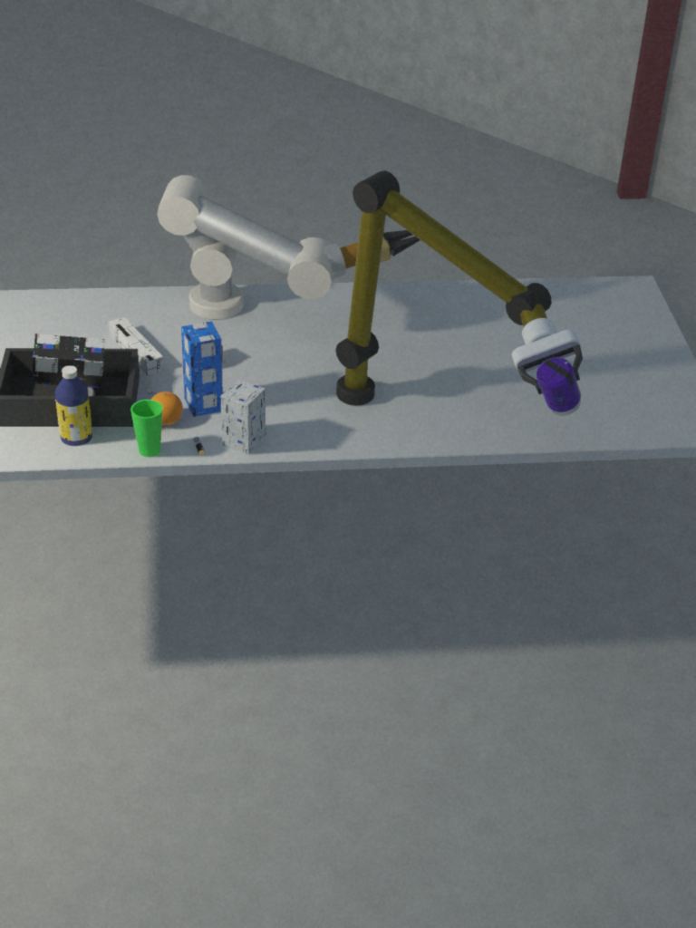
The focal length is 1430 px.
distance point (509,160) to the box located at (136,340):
2.7 m
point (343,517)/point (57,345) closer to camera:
Point (57,345)
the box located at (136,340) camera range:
3.4 m
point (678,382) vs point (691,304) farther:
Point (691,304)
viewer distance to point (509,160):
5.7 m
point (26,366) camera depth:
3.3 m
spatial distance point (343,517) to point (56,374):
1.0 m
